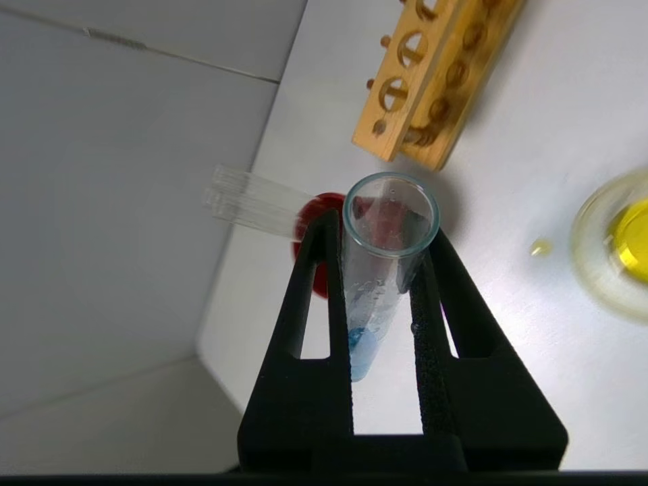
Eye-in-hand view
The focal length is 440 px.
Could you figure out which of the spot at pixel (71, 213) and the spot at pixel (628, 416) is farther away? -> The spot at pixel (71, 213).
What distance is the container near (591, 270) from the camera at? A rough figure will do. -> 29 centimetres.
between the spot at pixel (641, 383) and the spot at pixel (507, 274) which is further from camera -> The spot at pixel (507, 274).
Would you say the small yellow drop near (541, 248) sits under 46 centimetres away from the camera? -> Yes.
Find the distance between the spot at pixel (171, 325) and the camera. A rough figure will do. -> 59 centimetres.
Kindly provide the distance between the small yellow drop near (541, 248) and the container near (591, 270). A rough figure will do. -> 4 centimetres.
what is distance of the spot at pixel (531, 186) to the camera
A rough figure will do. -> 32 centimetres.
How far into the scene is the spot at pixel (574, 152), counting from the camera? A rough figure will do. -> 30 centimetres.
